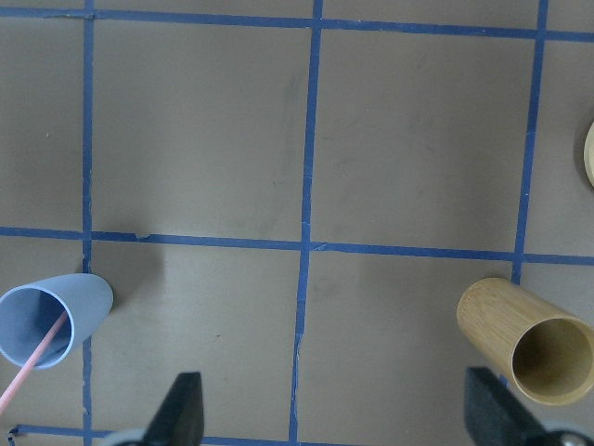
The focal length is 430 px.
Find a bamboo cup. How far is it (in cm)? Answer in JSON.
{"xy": [541, 346], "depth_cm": 43.5}
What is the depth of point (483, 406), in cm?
13.2
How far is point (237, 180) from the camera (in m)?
0.474
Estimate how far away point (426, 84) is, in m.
0.459
